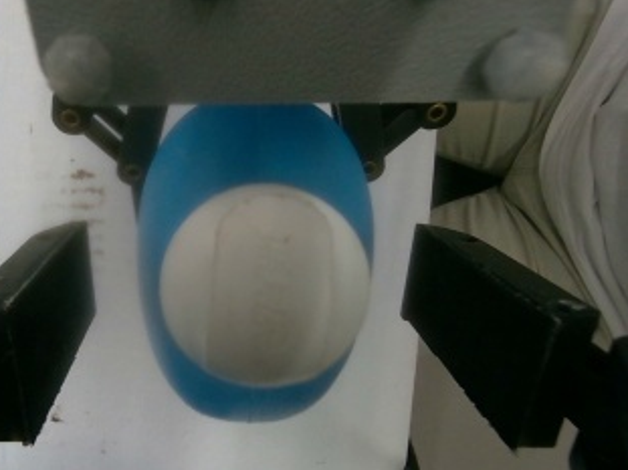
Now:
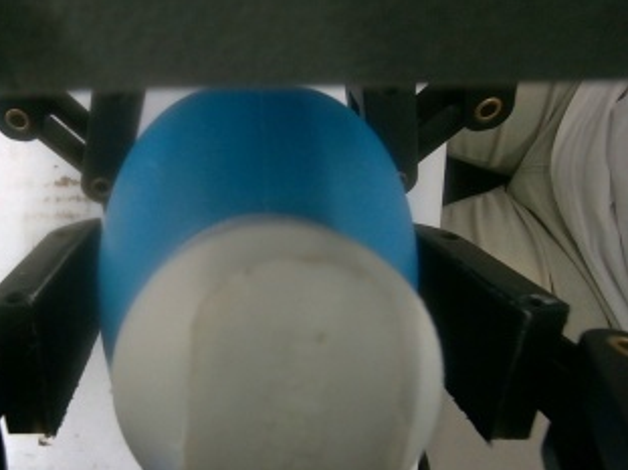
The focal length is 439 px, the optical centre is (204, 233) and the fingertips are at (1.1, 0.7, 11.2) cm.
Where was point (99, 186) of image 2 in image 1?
[131, 172]
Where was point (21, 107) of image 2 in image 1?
[74, 109]
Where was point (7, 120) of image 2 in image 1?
[62, 117]
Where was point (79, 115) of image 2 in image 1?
[118, 117]
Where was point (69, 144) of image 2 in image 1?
[108, 139]
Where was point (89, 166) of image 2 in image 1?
[124, 156]
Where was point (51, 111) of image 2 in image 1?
[95, 113]
